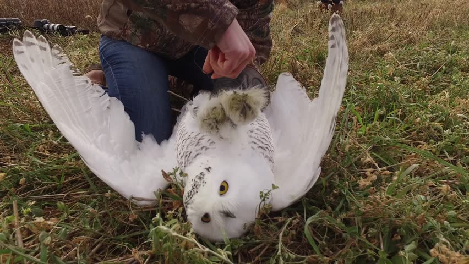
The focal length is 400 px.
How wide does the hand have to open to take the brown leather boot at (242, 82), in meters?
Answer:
Roughly 0.103 meters.
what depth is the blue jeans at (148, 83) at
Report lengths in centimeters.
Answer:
Roughly 91.1 centimeters.
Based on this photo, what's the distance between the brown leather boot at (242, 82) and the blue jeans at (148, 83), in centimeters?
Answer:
Roughly 21.3 centimeters.
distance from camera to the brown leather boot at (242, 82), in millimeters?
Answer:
Roughly 908 millimeters.
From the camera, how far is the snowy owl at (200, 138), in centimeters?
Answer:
Roughly 69.2 centimeters.
